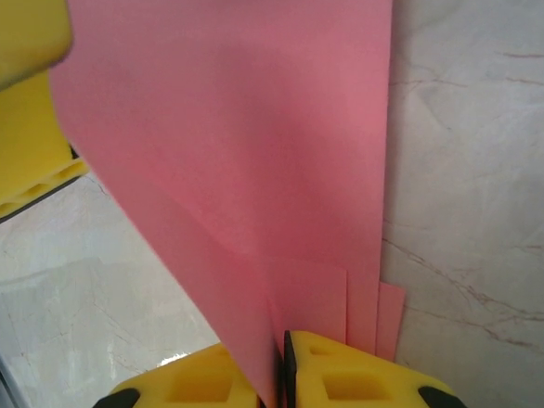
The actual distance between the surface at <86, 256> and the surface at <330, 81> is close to 14 centimetres.
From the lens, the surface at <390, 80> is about 8 centimetres away.
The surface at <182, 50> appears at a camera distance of 10 centimetres.
